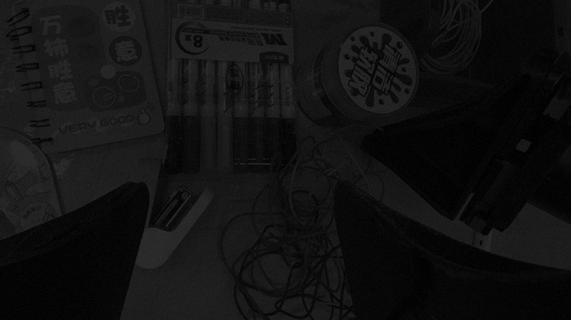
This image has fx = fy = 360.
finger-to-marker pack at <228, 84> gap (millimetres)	131
